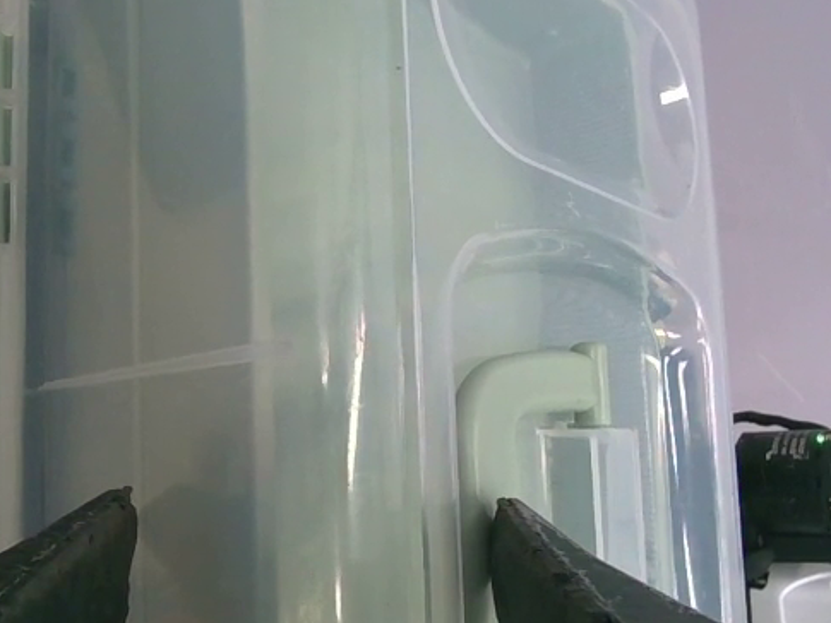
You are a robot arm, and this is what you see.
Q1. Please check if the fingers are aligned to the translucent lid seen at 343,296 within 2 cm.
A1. no

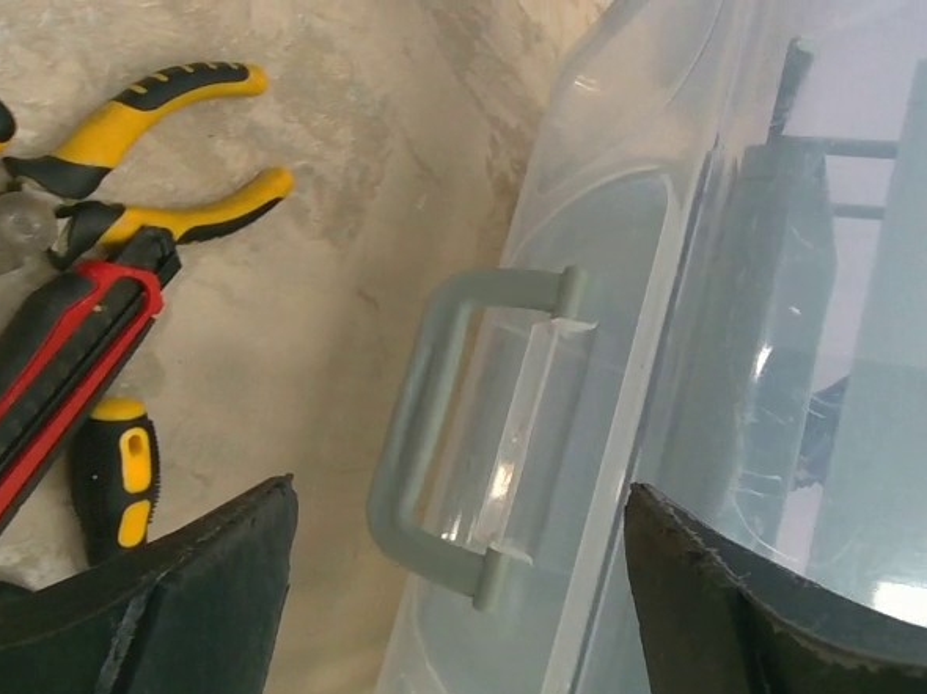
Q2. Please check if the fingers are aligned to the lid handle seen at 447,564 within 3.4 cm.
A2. no

